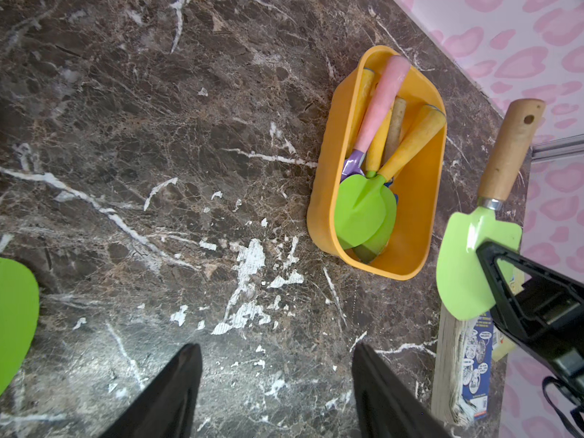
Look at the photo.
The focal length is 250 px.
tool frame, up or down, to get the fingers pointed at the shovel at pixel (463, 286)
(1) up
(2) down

2

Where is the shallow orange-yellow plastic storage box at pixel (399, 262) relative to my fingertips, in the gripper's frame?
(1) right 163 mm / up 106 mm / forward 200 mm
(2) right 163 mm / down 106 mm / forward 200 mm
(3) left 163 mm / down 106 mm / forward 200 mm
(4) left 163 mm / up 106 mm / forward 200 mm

2

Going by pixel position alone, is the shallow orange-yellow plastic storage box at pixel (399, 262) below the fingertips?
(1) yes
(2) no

2

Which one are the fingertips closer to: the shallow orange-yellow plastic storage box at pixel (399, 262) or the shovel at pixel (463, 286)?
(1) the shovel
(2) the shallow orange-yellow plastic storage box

1

